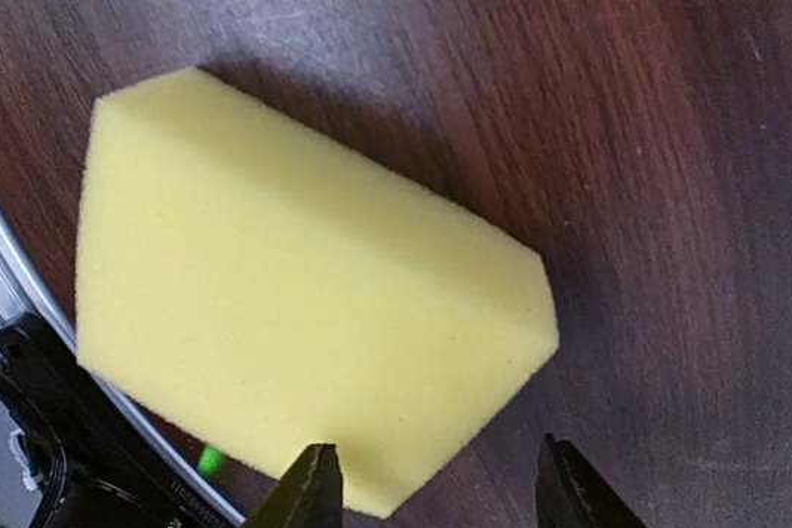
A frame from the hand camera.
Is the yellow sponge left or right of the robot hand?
left
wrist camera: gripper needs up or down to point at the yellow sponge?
up
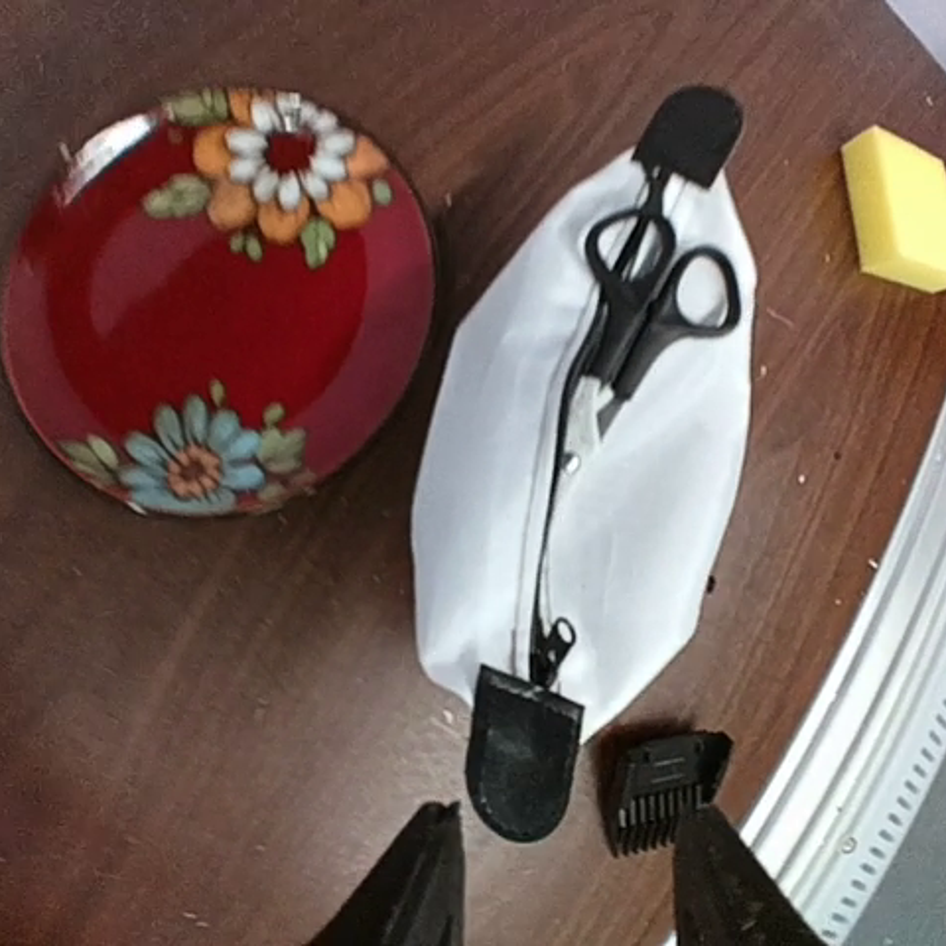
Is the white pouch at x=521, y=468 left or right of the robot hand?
left
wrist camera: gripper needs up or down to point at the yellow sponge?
up
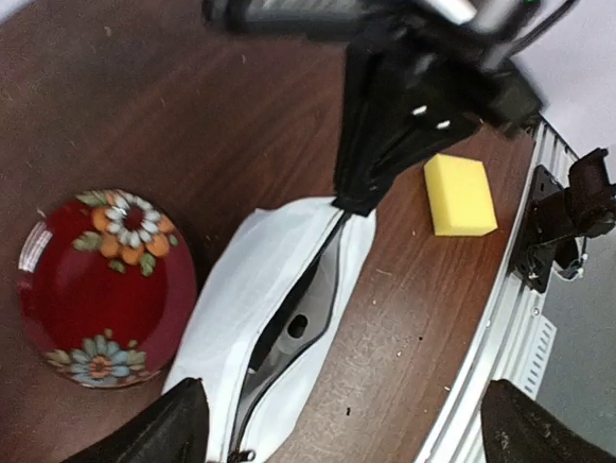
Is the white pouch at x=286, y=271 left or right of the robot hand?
left
